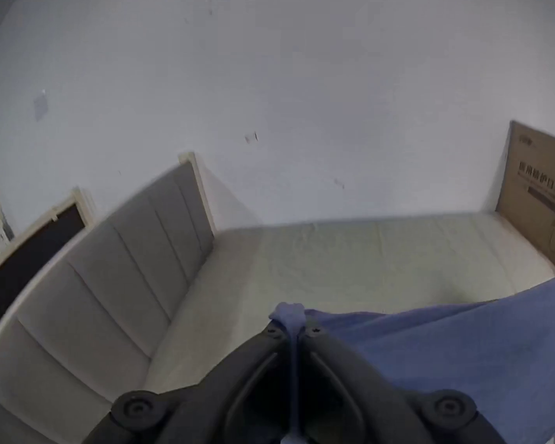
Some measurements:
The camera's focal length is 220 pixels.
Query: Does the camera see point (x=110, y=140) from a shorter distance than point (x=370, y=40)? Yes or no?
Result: No
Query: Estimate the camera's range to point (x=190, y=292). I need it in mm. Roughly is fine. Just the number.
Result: 694
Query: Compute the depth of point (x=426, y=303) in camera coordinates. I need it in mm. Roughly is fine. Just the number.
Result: 489
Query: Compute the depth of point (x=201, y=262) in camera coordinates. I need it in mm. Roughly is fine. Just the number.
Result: 829
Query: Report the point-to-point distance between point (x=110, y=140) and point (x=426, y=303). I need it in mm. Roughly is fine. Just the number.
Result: 1424
